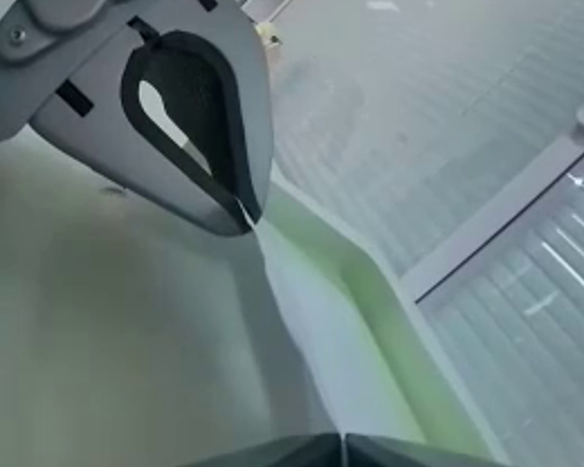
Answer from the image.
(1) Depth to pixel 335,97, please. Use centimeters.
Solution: 60.6
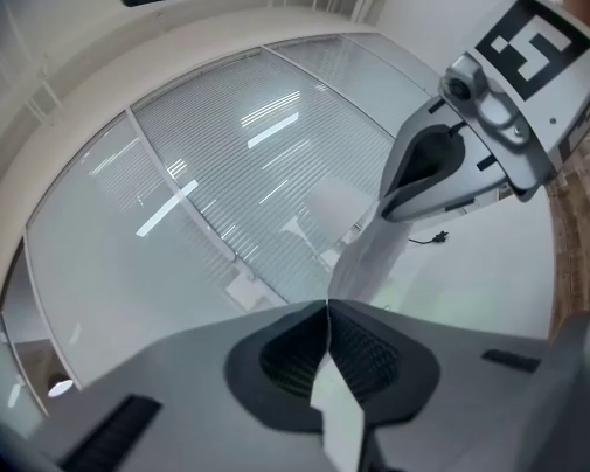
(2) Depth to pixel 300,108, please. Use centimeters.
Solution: 73.7
